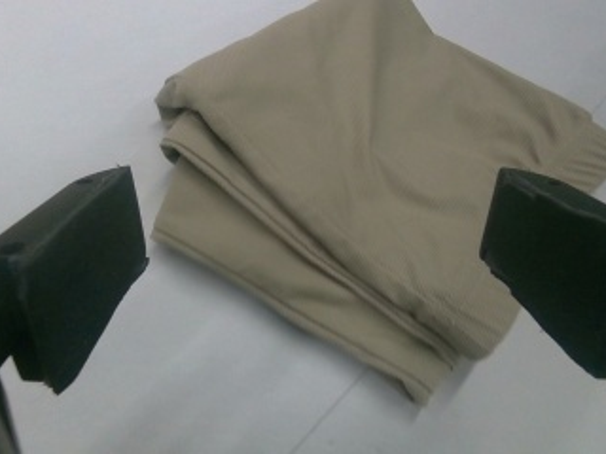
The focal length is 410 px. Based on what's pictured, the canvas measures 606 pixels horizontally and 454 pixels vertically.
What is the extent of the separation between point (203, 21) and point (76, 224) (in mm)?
219

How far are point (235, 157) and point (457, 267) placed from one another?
100 millimetres

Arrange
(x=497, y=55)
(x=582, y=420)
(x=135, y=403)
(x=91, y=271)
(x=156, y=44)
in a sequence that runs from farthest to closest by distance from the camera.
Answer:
(x=497, y=55)
(x=156, y=44)
(x=582, y=420)
(x=135, y=403)
(x=91, y=271)

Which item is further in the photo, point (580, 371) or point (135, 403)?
point (580, 371)

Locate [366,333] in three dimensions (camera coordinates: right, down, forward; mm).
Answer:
(25, 42, 163)

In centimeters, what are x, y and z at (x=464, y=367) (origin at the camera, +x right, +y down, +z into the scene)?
(7.0, 6.1, 17.9)

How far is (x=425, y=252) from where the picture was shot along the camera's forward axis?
0.17 m

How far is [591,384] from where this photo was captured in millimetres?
187

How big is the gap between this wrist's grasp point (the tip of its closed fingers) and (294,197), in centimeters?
6.2

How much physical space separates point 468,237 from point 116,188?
0.14m

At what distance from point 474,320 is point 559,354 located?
6.9 centimetres

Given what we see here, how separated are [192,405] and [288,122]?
0.12 meters

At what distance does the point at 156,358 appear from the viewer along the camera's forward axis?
0.523 ft

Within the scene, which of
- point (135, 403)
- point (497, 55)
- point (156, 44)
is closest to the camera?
point (135, 403)

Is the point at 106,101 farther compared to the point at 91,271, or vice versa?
the point at 106,101

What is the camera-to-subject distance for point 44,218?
71mm

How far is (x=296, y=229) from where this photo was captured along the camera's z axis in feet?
0.55

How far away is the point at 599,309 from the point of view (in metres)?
0.07

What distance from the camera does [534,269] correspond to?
83mm

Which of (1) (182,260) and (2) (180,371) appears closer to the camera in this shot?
(2) (180,371)

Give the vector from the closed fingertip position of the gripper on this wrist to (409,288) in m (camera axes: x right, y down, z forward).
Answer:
(0.040, 0.028, 0.048)

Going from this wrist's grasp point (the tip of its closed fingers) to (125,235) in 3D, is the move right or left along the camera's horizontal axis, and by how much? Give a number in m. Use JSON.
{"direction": "left", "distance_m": 0.038}

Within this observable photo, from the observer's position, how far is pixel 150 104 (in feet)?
0.70

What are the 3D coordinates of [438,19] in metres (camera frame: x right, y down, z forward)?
(0.092, -0.142, 0.285)

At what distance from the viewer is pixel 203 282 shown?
6.95 inches

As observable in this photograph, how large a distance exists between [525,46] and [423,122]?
0.434 ft

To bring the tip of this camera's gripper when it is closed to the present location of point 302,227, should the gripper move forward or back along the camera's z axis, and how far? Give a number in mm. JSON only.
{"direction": "forward", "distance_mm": 61}
